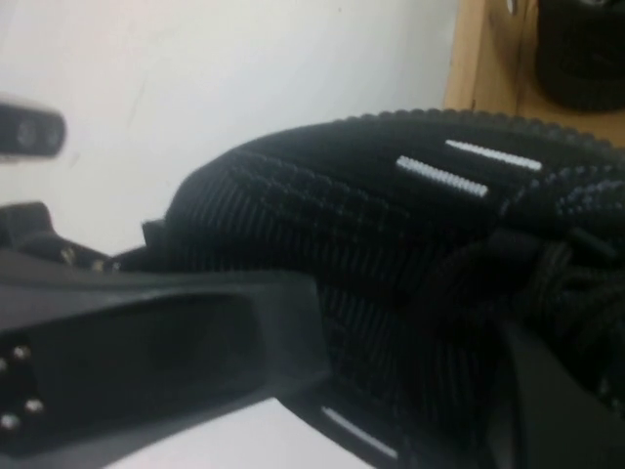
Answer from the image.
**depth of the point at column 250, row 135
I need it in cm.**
57.2 centimetres

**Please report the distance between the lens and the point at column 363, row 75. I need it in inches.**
20.6 inches

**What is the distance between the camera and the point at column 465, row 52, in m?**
0.338 metres

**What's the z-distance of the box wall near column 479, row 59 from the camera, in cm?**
33.6 centimetres

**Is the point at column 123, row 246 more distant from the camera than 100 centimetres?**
no

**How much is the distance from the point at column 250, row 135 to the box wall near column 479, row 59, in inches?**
11.0 inches

